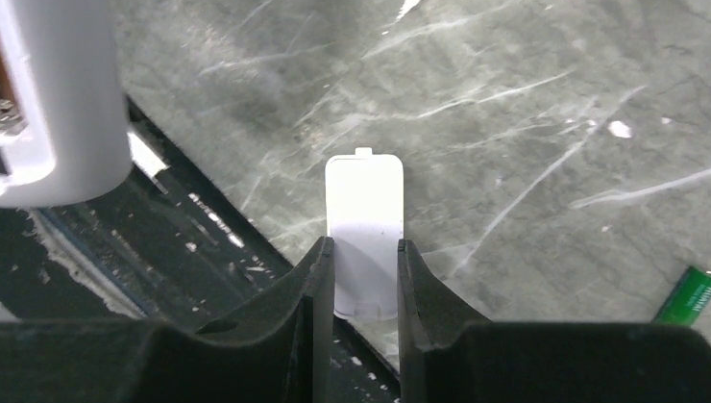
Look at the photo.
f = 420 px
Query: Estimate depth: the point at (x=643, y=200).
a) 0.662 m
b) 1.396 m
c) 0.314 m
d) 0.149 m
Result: d
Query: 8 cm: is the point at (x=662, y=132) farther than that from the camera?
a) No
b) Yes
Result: b
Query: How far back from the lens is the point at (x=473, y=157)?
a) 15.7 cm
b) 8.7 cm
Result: a
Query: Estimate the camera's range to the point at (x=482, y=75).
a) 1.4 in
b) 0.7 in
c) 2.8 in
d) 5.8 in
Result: d
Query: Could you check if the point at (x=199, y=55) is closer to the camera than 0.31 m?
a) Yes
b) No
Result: a
